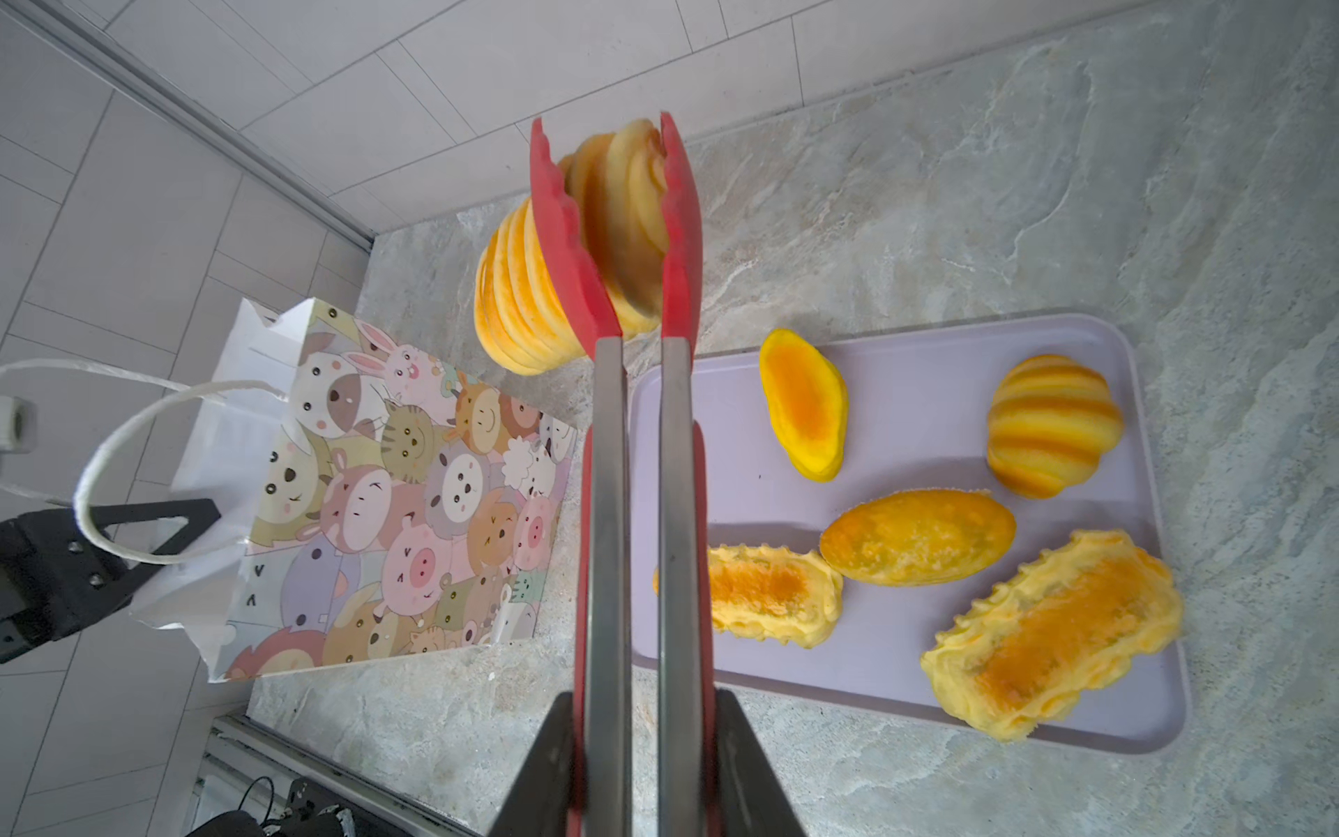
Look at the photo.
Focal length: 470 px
So that the arms' paths don't cross, which object should the right-hand arm in the image handle, the small oval bun at <804, 405> or the bigger frilled loaf at <1050, 637>?
the bigger frilled loaf
Numbering them 1 and 2 from the right in this photo, which gets number 1, the small oval bun at <804, 405> or the bigger frilled loaf at <1050, 637>?
the bigger frilled loaf
Sliding the striped round bun at <1050, 427> straight sideways out of the frame, which way is the shorter trip, right or left?
right
If someone meant to list the striped round bun at <1050, 427> and the long ridged loaf at <518, 297> from left to right but mistakenly went right to left, which would they name first, the long ridged loaf at <518, 297> or the striped round bun at <1050, 427>?
the striped round bun
Is the larger oval bun at <916, 536> more or less of a hazard to an arm working on the right side of the view than to one on the left?
more
If you convert top-origin pixel y to y-up coordinates using y' = height - y, which has the smaller y', the long ridged loaf at <518, 297> or the larger oval bun at <916, 536>?
the larger oval bun
